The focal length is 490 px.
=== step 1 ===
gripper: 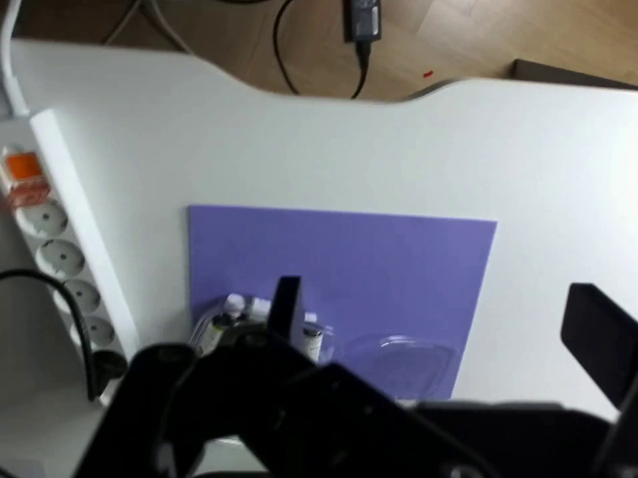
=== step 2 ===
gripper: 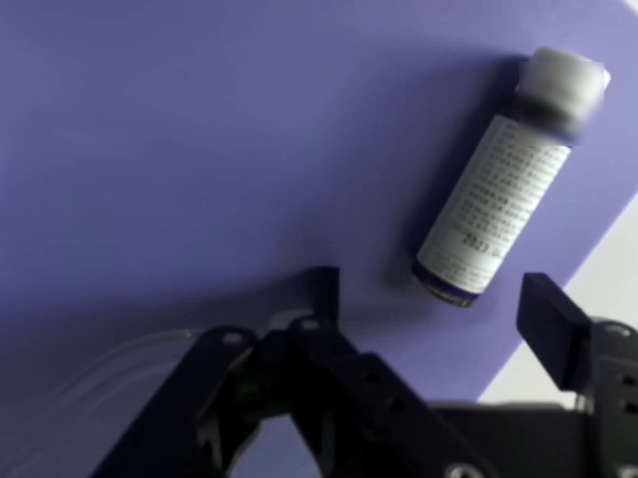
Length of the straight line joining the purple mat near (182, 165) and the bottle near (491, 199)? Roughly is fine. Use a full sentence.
The distance from the purple mat near (182, 165) to the bottle near (491, 199) is 93 mm.

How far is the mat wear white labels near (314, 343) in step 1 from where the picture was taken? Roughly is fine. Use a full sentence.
The mat wear white labels near (314, 343) in step 1 appears at a camera distance of 510 mm.

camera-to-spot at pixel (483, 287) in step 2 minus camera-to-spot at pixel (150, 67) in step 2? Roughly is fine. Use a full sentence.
From the camera, the spot at pixel (483, 287) in step 2 is more distant than the spot at pixel (150, 67) in step 2 by 24 mm.

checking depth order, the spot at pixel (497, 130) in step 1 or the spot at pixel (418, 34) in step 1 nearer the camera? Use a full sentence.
Comparing the spot at pixel (497, 130) in step 1 and the spot at pixel (418, 34) in step 1, the smaller distance from the camera belongs to the spot at pixel (497, 130) in step 1.

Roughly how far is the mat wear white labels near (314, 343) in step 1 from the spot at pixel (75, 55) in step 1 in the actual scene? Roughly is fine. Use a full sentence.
The distance separating the mat wear white labels near (314, 343) in step 1 and the spot at pixel (75, 55) in step 1 is roughly 340 mm.

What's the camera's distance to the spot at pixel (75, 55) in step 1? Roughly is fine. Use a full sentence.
The z-distance from the camera to the spot at pixel (75, 55) in step 1 is 416 mm.

